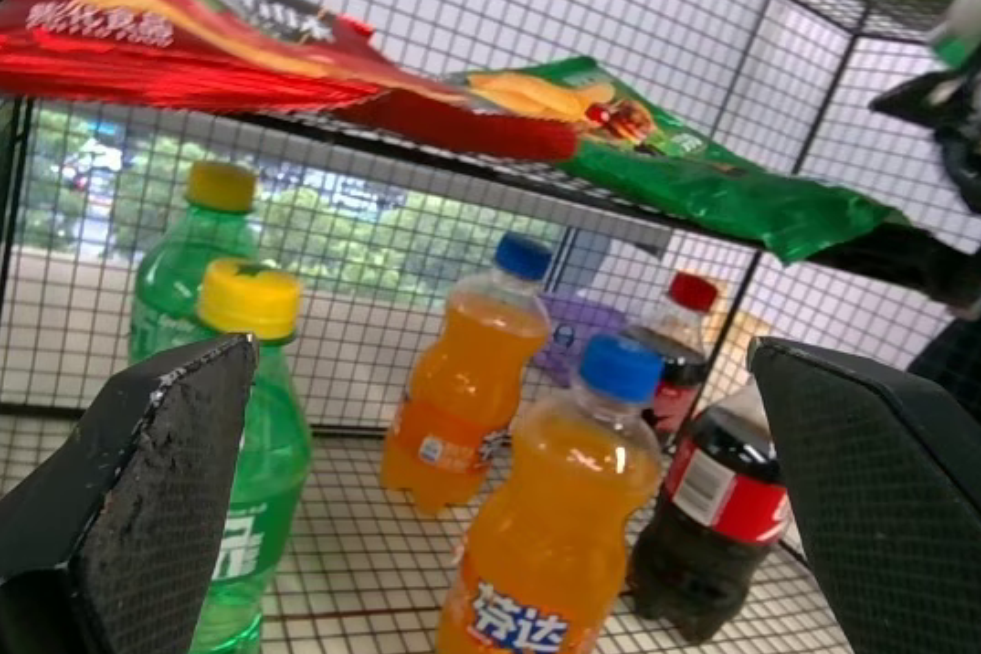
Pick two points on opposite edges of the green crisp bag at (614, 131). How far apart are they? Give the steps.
Physical size ~ 15.2 cm
Edge pixels: (491, 71), (836, 242)
Size in the image = sqrt((836 - 491)**2 + (242 - 71)**2) = 385 px
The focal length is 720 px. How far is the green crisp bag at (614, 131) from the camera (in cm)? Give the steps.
Distance = focal length * physical size / size in the image = 720 * 15.2 / 385 = 28.4 cm
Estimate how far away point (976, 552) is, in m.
0.060
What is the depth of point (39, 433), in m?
0.358
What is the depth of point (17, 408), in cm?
36.7
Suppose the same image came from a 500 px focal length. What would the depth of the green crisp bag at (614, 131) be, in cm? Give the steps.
Distance = focal length * physical size / size in the image = 500 * 15.2 / 385 = 19.7 cm
